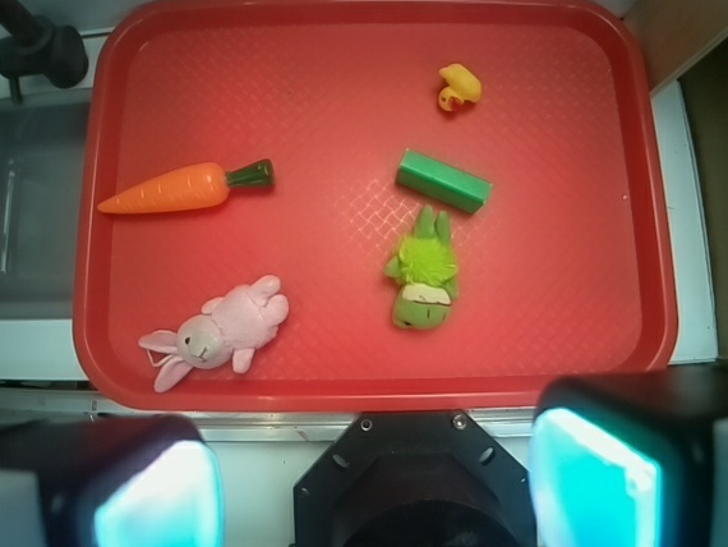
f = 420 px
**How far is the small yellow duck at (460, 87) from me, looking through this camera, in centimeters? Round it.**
29 cm, roughly.

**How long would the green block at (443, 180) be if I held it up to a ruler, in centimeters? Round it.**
About 6 cm.

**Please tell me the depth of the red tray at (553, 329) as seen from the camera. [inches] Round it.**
Depth: 11 in.

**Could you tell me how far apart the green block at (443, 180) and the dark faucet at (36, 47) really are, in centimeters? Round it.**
About 30 cm apart.

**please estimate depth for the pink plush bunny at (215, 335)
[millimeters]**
256 mm, roughly.

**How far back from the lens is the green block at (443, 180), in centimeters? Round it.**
The green block at (443, 180) sits about 28 cm away.

